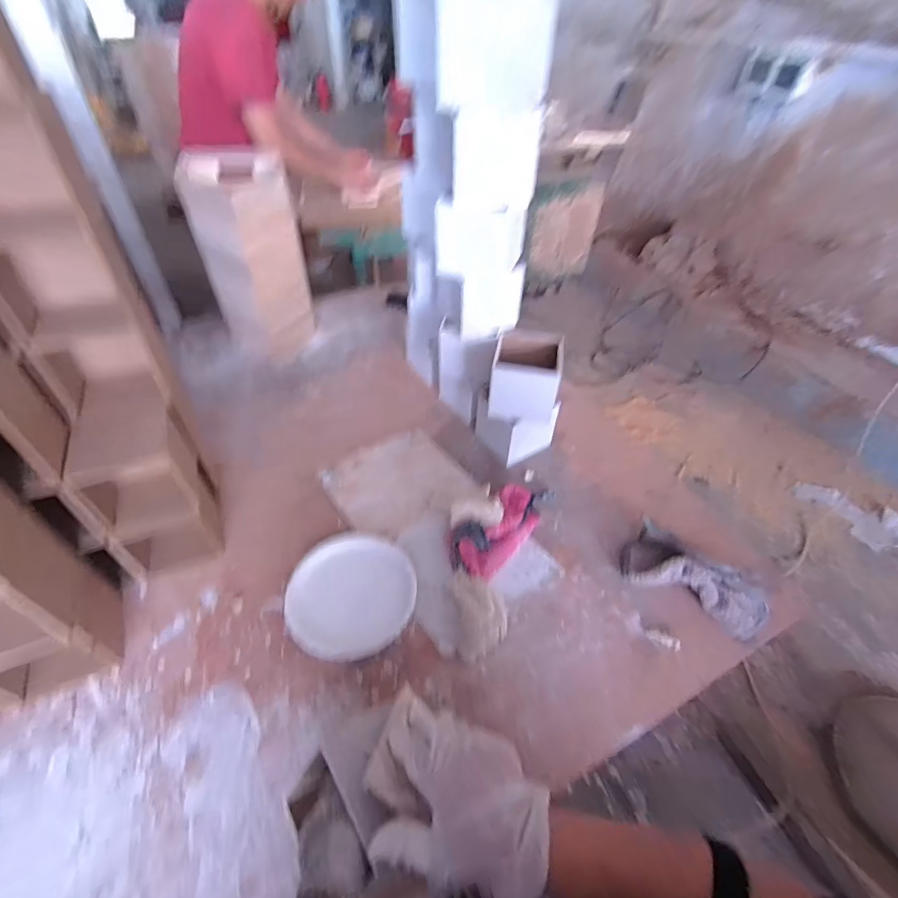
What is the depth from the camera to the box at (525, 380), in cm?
78.1
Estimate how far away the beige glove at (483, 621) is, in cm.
62.0
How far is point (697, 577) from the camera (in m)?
0.641
